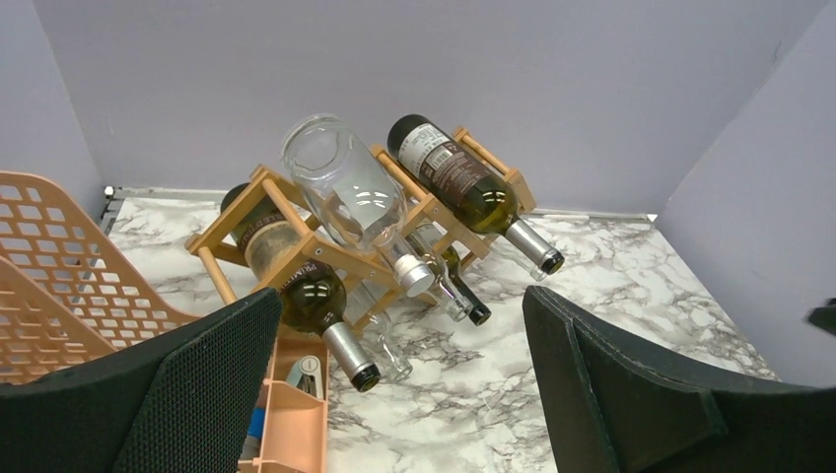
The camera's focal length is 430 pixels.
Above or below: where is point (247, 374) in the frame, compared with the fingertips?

In the frame, point (247, 374) is below the fingertips.

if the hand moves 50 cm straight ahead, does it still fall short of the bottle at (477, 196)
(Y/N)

N

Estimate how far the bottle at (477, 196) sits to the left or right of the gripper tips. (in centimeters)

Probably 7.6 cm right.

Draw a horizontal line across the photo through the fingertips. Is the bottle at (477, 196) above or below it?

In the photo, the bottle at (477, 196) is above the fingertips.

